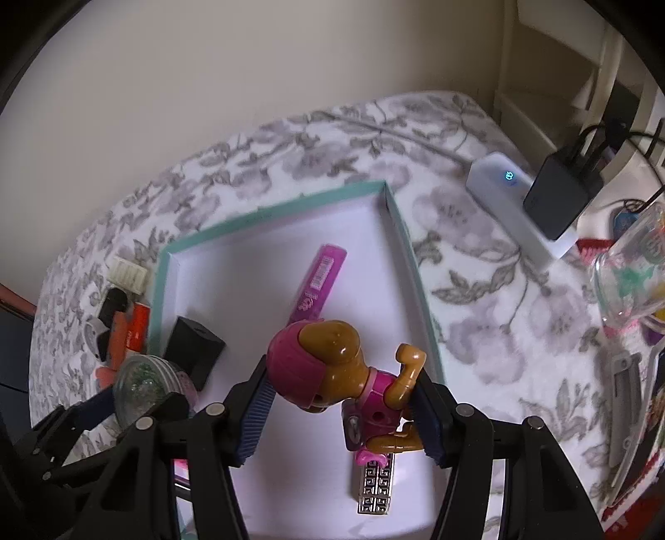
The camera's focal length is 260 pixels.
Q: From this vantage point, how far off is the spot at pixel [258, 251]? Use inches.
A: ~8.9 in
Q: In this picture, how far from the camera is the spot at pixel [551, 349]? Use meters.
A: ~0.146 m
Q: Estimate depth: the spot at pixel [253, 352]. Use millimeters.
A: ~192 mm
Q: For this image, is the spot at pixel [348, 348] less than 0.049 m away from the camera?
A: no
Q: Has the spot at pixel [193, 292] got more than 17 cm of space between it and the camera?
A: yes
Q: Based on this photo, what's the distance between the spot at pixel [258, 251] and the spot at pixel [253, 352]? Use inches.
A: ~3.6 in
